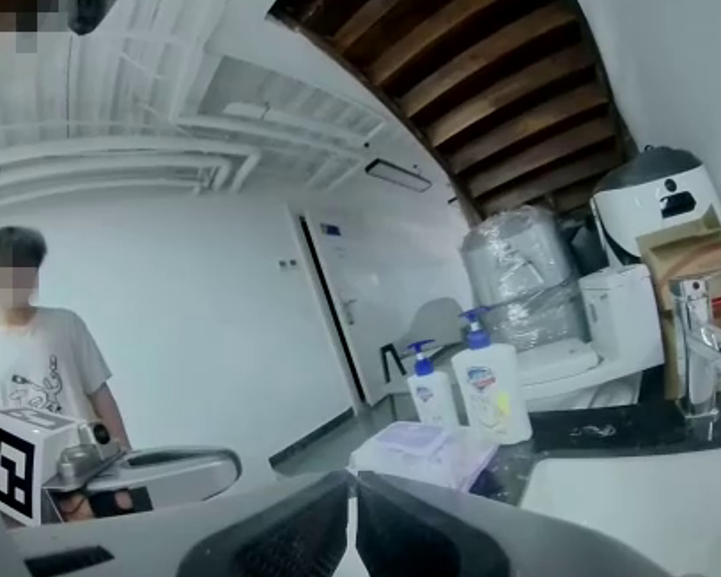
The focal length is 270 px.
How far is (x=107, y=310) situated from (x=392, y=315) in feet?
8.296

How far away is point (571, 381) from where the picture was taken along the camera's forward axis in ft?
2.403

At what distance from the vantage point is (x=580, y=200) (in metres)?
1.830

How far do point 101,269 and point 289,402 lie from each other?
164.2cm

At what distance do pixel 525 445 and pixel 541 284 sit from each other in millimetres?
1080

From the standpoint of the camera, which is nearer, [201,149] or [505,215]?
[505,215]

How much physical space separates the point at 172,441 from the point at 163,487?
5.740 feet

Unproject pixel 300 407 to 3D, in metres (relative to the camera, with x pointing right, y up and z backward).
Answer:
(-0.476, -0.932, -1.933)

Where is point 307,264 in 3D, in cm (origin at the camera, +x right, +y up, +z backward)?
(-48.5, 22.7, -246.5)

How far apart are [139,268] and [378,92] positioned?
188.3 centimetres

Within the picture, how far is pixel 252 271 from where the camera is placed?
2.077 m

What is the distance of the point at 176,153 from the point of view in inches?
63.92

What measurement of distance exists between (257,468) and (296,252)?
182.5 cm

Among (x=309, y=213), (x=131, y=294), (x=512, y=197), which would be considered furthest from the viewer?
(x=309, y=213)

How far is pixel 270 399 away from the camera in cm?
179.9

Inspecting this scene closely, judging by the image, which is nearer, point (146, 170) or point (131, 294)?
point (131, 294)

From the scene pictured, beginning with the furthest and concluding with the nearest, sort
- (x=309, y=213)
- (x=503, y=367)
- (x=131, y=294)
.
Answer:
1. (x=309, y=213)
2. (x=131, y=294)
3. (x=503, y=367)

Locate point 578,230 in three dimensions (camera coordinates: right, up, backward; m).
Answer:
(1.479, 0.450, -1.589)

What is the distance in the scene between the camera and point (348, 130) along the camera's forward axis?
2175 millimetres

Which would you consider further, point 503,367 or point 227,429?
point 227,429

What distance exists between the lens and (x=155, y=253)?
1.618 meters

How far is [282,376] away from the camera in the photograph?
1.933 meters

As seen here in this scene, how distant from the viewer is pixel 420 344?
1.413ft
